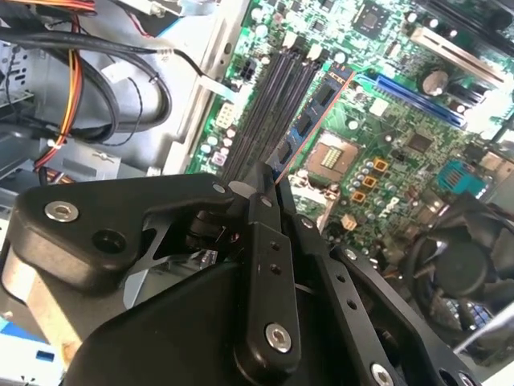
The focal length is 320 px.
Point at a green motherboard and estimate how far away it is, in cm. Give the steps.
Location: (386, 161)
Edge pixels: (233, 55), (481, 148)
Span in the image = sqrt((481 - 233)^2 + (148 - 55)^2) = 265 px
True span ≈ 23.4 cm
Depth = focal length * true span / span in the image = 320 * 23.4 / 265 = 28.3 cm
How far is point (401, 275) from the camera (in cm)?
28.9
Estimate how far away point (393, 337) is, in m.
0.091
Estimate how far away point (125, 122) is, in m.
0.280
